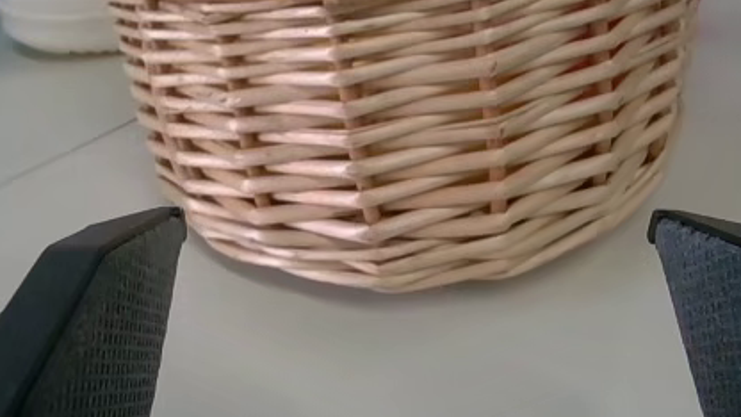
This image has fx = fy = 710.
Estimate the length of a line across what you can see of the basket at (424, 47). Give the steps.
Real span ≈ 17.7 cm
Edge pixels: (112, 0), (679, 87)
Span in pixels = sqrt((679 - 112)^2 + (87 - 0)^2) = 574 px
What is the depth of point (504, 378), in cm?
19.1
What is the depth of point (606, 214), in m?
0.22
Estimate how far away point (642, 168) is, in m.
0.22
